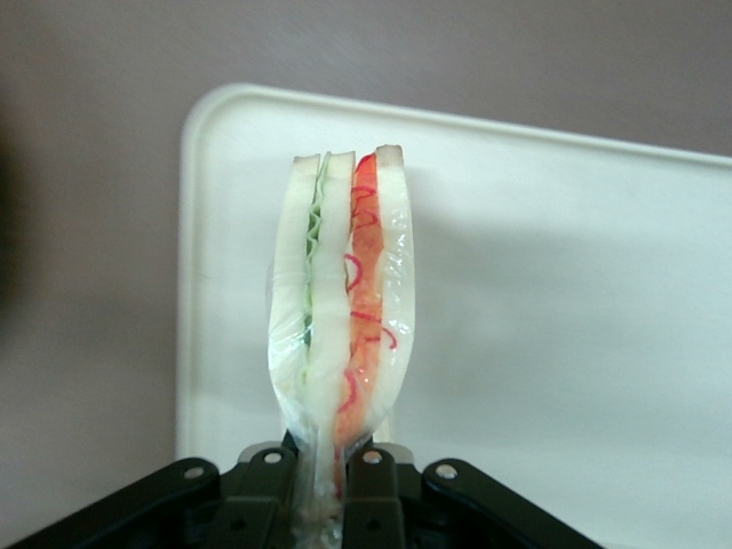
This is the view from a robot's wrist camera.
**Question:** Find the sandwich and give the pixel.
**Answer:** (340,307)

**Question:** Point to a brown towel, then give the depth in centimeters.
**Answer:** I can't answer that: there isn't a brown towel in the photo.

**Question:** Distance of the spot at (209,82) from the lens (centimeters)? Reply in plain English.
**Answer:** Estimated at 22.9 centimetres.

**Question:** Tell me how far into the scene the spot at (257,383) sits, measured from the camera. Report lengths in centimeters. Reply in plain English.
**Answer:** Somewhere near 27.5 centimetres.

